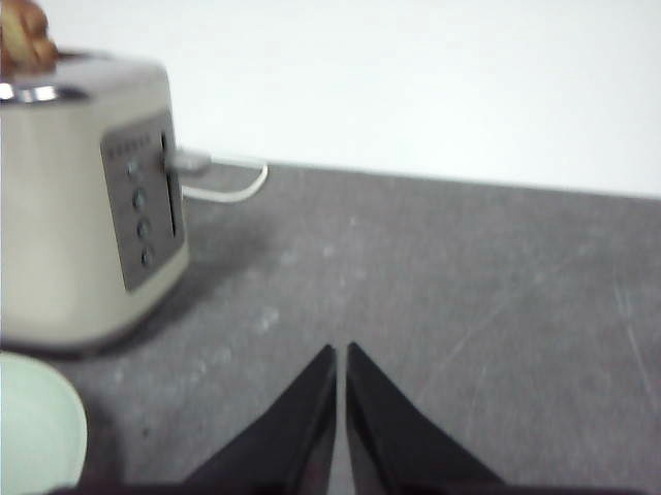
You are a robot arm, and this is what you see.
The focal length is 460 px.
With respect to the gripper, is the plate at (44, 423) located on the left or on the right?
left

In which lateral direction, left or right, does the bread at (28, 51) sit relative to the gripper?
left

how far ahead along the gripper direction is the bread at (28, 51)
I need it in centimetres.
23.7

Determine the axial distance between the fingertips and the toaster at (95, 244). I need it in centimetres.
16.4

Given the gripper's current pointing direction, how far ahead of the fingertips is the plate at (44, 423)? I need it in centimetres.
10.9

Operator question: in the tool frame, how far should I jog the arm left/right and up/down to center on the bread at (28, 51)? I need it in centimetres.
left by 21.0, up by 8.2

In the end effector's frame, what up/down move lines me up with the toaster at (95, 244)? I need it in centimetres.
down by 3.1

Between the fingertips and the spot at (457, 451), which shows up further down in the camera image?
The spot at (457, 451).

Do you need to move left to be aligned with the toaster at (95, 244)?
Yes.

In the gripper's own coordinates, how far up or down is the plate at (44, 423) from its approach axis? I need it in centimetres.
down by 12.0

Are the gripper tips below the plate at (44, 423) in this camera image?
No.

